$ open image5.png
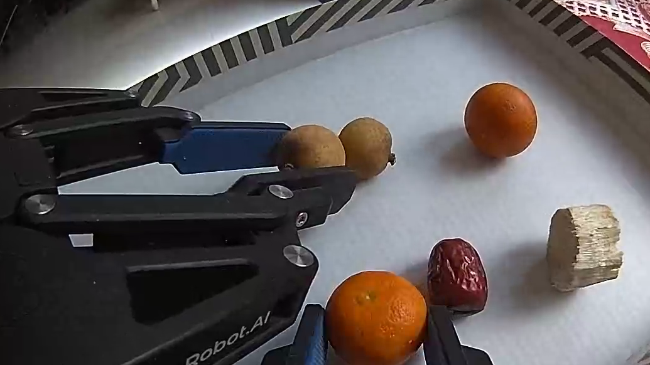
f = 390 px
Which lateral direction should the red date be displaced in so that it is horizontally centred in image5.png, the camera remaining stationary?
Left

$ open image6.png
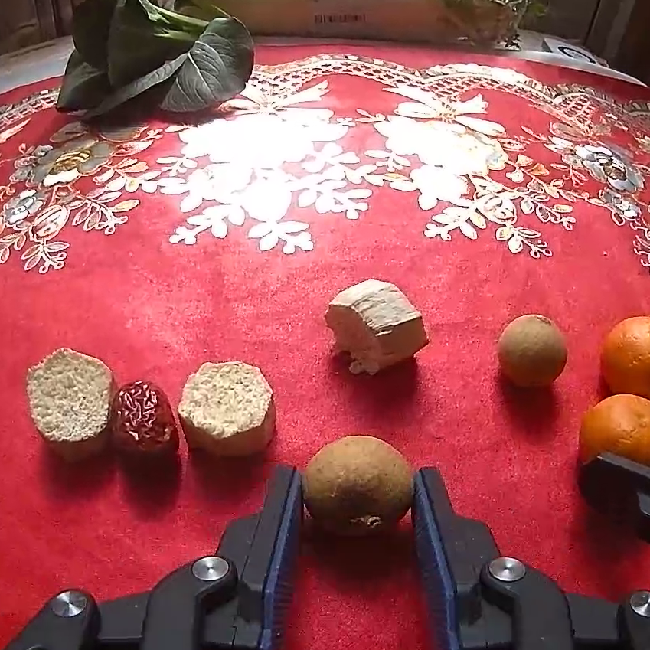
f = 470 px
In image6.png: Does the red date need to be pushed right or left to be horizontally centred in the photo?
Right

